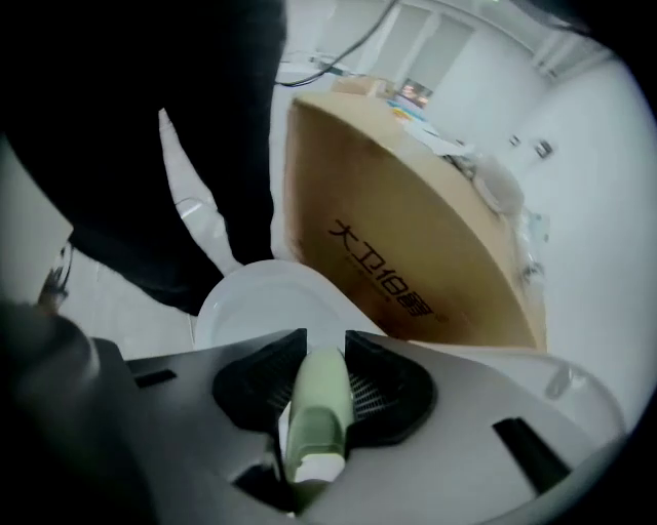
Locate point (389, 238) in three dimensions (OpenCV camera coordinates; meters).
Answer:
(0.121, -0.038, 0.295)

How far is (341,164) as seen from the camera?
26.8 centimetres

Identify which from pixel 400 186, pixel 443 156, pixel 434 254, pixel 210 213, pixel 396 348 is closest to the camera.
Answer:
pixel 396 348

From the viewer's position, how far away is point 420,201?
20.7 cm

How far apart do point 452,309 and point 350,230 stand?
0.290 meters

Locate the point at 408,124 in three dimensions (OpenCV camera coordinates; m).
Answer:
(0.217, -0.363, 0.319)

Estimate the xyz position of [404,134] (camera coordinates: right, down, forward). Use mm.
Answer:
(168, -270, 269)

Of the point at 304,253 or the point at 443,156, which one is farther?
the point at 304,253

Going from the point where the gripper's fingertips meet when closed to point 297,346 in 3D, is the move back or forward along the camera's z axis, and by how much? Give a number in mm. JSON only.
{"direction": "back", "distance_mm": 19}

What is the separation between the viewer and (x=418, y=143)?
10.75 inches

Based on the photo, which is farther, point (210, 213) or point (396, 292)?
point (210, 213)

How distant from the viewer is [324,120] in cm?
22.7

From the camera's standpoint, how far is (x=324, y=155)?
0.280 m

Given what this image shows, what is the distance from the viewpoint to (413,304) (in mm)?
355

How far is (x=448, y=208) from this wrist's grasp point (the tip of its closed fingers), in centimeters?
22.6

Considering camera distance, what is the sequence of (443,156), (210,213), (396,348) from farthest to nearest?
1. (210,213)
2. (443,156)
3. (396,348)

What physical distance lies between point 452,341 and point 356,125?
0.533 metres

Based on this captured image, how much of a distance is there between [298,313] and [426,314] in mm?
330

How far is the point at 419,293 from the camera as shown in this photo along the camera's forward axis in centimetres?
32.1

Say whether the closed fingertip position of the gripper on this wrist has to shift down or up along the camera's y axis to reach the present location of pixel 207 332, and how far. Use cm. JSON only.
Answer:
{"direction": "down", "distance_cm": 10.7}

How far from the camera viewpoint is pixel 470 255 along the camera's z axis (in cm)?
19.1

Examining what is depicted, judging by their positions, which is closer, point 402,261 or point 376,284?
point 402,261

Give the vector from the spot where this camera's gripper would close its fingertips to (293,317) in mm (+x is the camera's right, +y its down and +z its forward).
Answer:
(-89, 108, 290)

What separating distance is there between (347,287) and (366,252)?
0.215 meters

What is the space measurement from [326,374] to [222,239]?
857 millimetres

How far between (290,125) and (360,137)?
196 millimetres

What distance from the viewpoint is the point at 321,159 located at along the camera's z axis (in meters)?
0.292
